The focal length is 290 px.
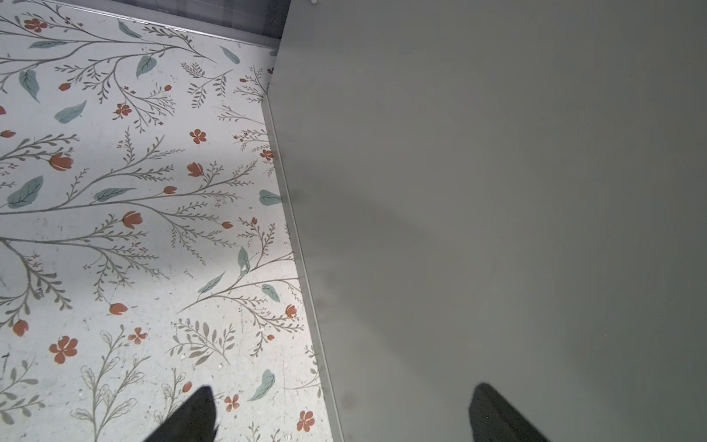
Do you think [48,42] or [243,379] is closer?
[243,379]

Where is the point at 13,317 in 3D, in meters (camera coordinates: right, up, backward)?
(-0.247, -0.066, -0.201)

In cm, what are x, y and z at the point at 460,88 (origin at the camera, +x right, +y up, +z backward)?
(4.6, 5.3, -13.1)

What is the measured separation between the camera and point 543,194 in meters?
0.11

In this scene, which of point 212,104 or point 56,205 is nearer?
point 56,205

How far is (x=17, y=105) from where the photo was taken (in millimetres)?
253

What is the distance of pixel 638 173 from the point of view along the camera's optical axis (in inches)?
3.32

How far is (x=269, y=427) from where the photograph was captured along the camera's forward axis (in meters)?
0.25

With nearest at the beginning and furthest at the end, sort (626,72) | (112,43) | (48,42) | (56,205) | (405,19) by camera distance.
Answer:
1. (626,72)
2. (405,19)
3. (56,205)
4. (48,42)
5. (112,43)

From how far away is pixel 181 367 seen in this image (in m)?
0.23

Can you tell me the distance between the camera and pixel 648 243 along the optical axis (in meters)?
0.08

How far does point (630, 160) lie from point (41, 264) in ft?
1.15

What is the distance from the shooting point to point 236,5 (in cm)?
40.5

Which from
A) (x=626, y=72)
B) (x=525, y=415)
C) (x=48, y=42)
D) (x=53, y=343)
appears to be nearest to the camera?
(x=626, y=72)

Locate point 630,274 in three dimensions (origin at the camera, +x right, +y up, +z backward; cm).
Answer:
(8.0, -1.5, -8.7)

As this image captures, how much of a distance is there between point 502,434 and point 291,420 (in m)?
0.23

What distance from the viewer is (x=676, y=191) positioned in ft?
0.26

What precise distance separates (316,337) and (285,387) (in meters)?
0.05

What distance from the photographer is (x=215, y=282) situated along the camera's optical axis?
27.2 centimetres

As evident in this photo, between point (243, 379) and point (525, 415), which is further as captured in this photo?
point (243, 379)

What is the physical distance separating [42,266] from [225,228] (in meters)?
0.14

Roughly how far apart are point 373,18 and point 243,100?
0.24 m
